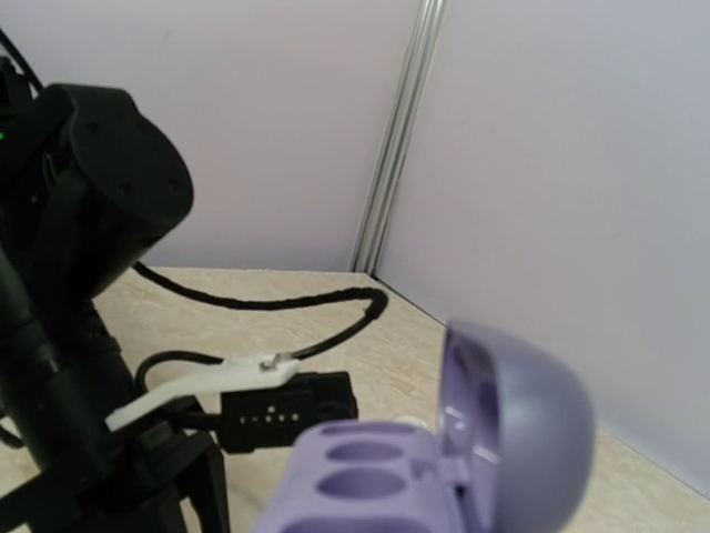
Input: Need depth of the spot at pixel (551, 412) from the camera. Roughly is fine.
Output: Its depth is about 62 mm.
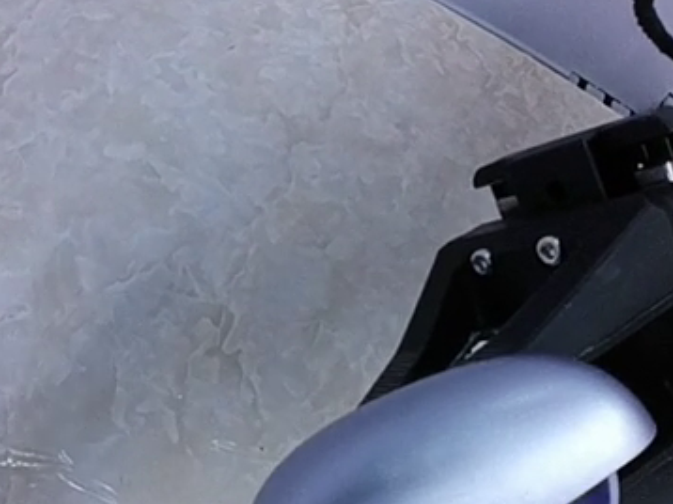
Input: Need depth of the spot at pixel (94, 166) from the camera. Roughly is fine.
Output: Its depth is about 383 mm.
